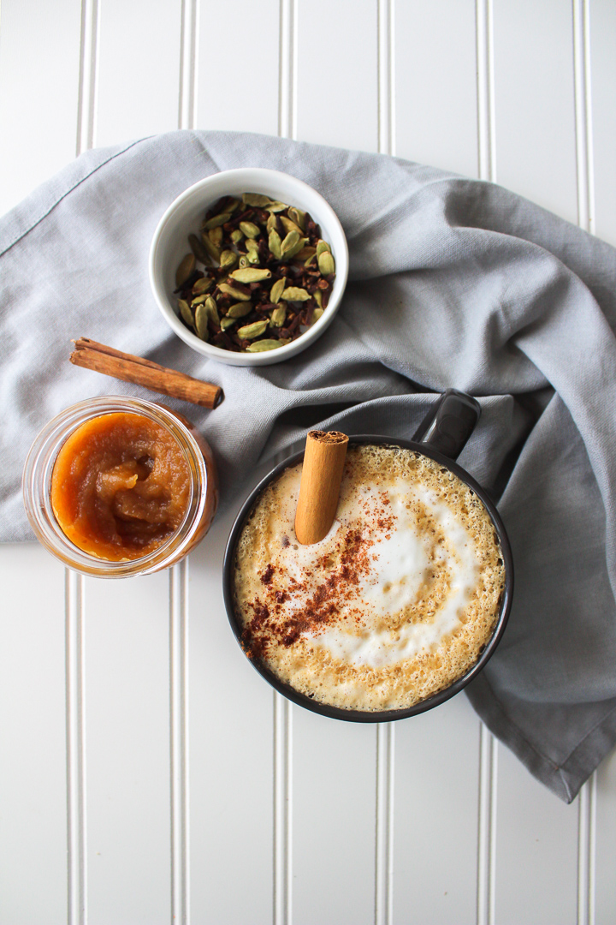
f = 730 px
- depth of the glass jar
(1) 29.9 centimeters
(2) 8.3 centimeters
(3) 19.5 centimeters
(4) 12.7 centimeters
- (1) 29.9 centimeters
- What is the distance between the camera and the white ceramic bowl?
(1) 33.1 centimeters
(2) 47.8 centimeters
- (1) 33.1 centimeters
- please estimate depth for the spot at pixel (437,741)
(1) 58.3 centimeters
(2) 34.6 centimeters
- (2) 34.6 centimeters
